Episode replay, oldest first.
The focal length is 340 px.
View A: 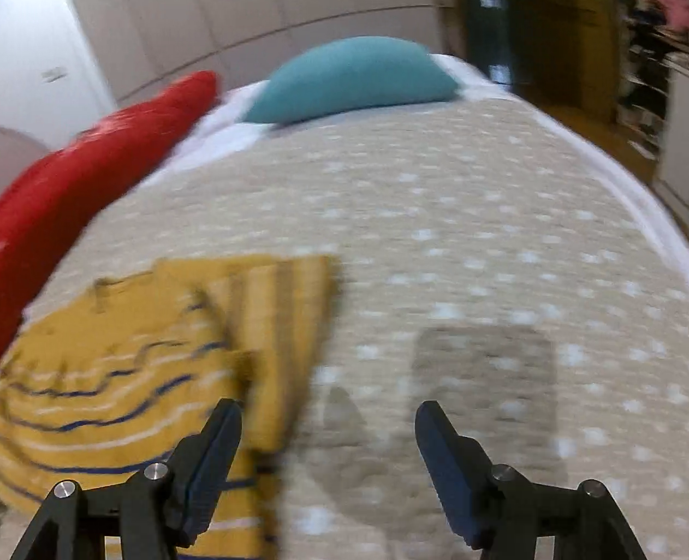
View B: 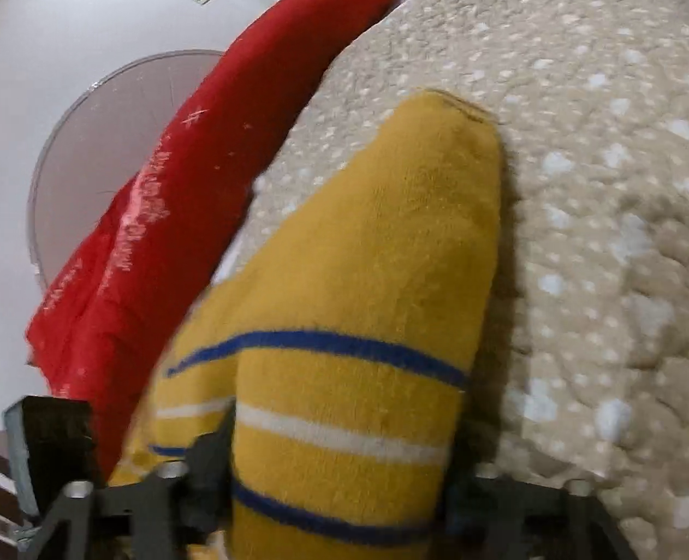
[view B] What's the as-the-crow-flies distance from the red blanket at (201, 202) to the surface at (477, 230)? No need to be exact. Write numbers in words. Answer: three hundred sixty millimetres
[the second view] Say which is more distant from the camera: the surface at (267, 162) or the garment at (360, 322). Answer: the surface at (267, 162)
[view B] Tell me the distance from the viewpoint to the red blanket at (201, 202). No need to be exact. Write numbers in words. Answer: three hundred seventy-five millimetres
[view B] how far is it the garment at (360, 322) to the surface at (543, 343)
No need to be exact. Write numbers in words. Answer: fifty-six millimetres
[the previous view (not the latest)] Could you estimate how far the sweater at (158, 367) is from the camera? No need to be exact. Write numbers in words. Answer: two hundred twenty-eight millimetres
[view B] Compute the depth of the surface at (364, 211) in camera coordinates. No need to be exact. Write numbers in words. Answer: ninety-two millimetres
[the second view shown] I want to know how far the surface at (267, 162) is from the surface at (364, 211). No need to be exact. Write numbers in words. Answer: three hundred seventy-three millimetres
